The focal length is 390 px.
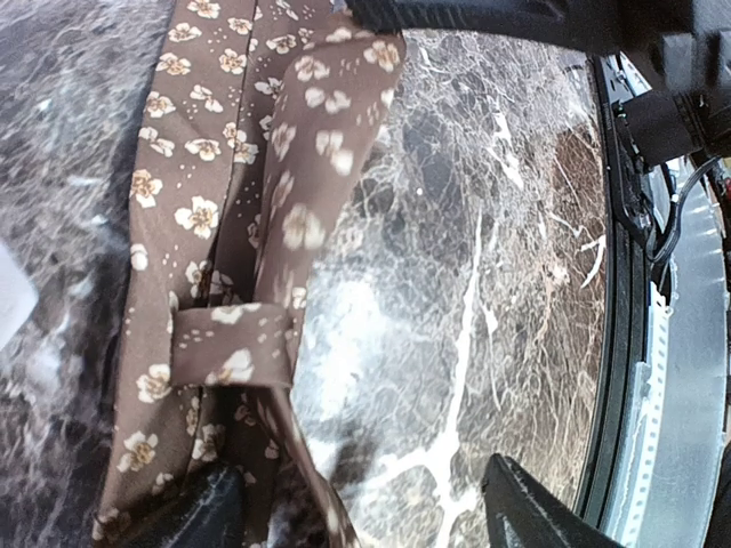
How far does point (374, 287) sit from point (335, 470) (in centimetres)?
6.1

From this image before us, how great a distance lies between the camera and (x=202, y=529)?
0.220 feet

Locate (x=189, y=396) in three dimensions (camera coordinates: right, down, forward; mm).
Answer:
(-39, 29, 84)

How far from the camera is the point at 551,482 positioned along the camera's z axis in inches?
6.31

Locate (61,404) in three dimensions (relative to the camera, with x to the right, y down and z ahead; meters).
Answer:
(-0.077, 0.034, 0.079)

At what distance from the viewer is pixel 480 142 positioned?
17.3cm

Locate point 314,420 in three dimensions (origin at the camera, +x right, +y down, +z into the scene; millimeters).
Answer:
(-12, 44, 112)

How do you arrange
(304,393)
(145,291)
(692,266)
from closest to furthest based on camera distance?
(145,291) → (304,393) → (692,266)

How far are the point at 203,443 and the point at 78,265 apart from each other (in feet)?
0.191

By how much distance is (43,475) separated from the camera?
0.072 m

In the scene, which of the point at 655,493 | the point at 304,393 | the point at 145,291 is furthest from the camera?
the point at 655,493

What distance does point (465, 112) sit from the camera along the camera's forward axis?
0.172 m

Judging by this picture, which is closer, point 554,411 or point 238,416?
point 238,416

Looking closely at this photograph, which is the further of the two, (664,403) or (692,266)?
(692,266)

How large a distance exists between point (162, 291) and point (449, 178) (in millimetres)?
121

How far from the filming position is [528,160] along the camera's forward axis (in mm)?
191

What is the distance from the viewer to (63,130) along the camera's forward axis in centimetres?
8.9

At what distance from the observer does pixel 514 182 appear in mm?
180

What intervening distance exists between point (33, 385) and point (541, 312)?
20.0 centimetres

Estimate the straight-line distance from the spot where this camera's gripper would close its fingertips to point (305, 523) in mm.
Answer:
31

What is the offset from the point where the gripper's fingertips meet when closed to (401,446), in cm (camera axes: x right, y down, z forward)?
(1.3, 0.4, 3.2)

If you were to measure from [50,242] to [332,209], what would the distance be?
7.8 centimetres

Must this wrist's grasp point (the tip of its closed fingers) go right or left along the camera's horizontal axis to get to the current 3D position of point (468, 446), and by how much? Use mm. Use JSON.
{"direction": "right", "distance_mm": 42}

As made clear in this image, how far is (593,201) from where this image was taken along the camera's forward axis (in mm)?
224

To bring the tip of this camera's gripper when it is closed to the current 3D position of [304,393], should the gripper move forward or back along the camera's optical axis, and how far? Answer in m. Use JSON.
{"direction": "forward", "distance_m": 0.020}

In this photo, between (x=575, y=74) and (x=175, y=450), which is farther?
(x=575, y=74)

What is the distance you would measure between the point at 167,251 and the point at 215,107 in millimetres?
51
